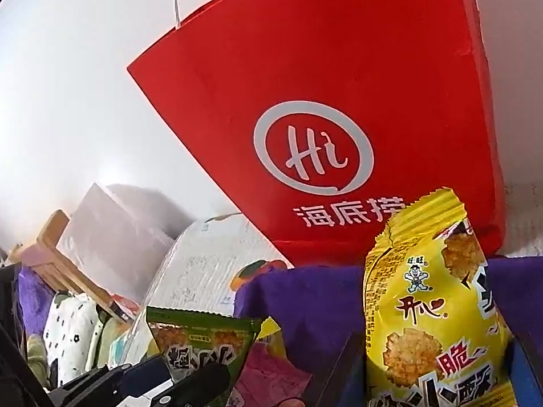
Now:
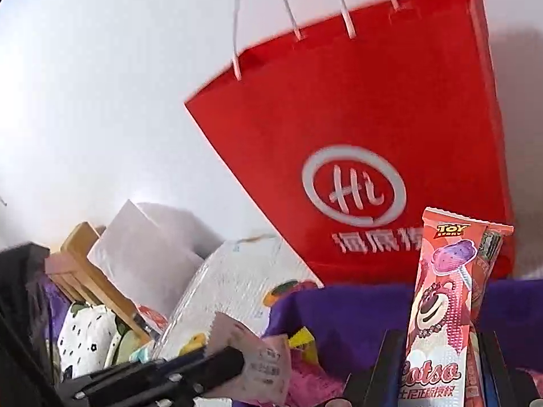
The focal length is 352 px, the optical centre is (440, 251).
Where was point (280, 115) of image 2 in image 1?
[222, 70]
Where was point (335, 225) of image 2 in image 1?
[295, 195]
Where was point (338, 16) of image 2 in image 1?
out of view
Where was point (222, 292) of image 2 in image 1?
[189, 277]
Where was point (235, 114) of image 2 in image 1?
[176, 75]
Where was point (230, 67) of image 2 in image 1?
[177, 26]
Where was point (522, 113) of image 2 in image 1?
[513, 67]
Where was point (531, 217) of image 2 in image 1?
[523, 185]
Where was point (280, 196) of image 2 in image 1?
[233, 167]
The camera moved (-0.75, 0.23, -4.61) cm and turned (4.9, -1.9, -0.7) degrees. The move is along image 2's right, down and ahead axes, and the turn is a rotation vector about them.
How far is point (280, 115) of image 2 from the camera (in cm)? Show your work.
In image 1: (222, 70)
Lens distortion: too large to triangulate
Depth ~ 21.1 cm
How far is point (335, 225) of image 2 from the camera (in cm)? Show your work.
In image 1: (295, 195)
Lens distortion: too large to triangulate
Depth ~ 30.2 cm
